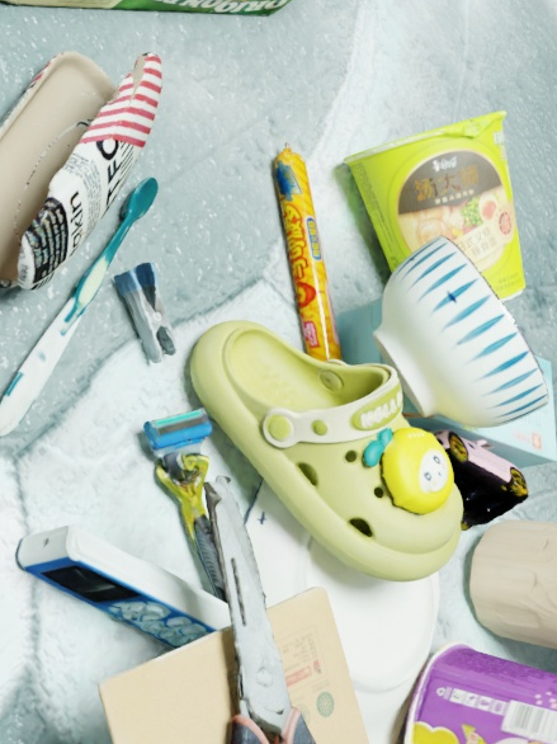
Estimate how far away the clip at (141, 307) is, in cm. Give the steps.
Edge pixels: (131, 269), (159, 362)
Actual size across the view ≈ 5.5 cm
Apparent size = √((159 − 131)² + (362 − 269)²) = 97 px
Focal length ≈ 1160 px
Depth = focal length × actual size ÷ apparent size = 1160 × 5.5 ÷ 97 = 65.8 cm
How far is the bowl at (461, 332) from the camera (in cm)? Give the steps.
Edge pixels: (409, 256), (502, 423)
Actual size across the view ≈ 11.2 cm
Apparent size = √((502 − 409)² + (423 − 256)²) = 191 px
Depth = focal length × actual size ÷ apparent size = 1160 × 11.2 ÷ 191 = 68.0 cm
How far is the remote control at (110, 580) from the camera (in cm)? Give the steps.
Edge pixels: (24, 536), (215, 631)
Actual size across the view ≈ 10.9 cm
Apparent size = √((215 − 24)² + (631 − 536)²) = 213 px
Depth = focal length × actual size ÷ apparent size = 1160 × 10.9 ÷ 213 = 59.4 cm
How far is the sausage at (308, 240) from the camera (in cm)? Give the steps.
Edge pixels: (285, 147), (324, 360)
Actual size across the view ≈ 14.1 cm
Apparent size = √((324 − 285)² + (360 − 147)²) = 217 px
Depth = focal length × actual size ÷ apparent size = 1160 × 14.1 ÷ 217 = 75.4 cm
